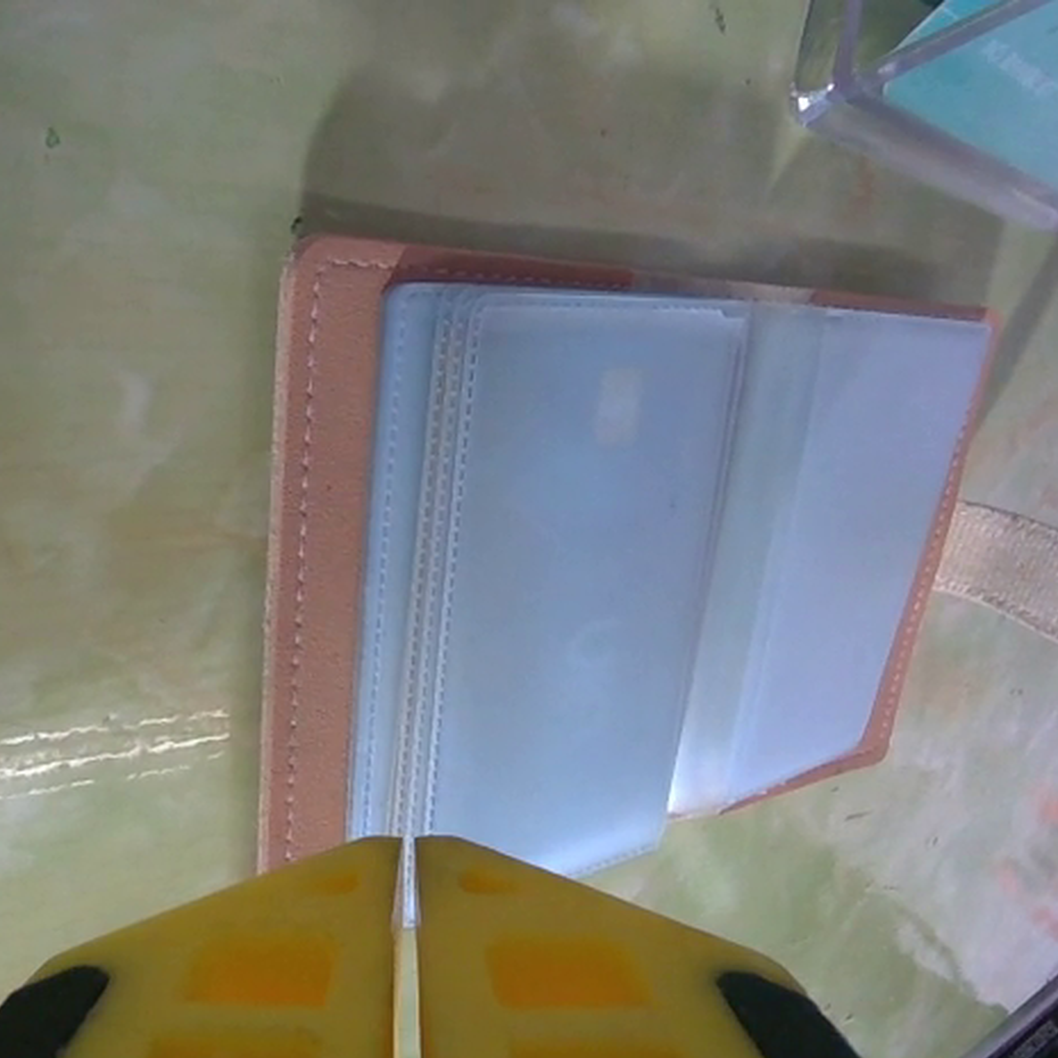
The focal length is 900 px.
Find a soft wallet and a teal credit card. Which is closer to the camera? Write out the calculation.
Soft wallet: pixel (613, 522), depth ≈ 13.3 cm
Teal credit card: pixel (1031, 92), depth ≈ 15.8 cm
Comparison: 13.3 < 15.8
Closer to the camera: soft wallet
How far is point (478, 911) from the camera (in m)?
0.07
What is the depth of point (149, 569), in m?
0.11
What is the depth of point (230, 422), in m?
0.11
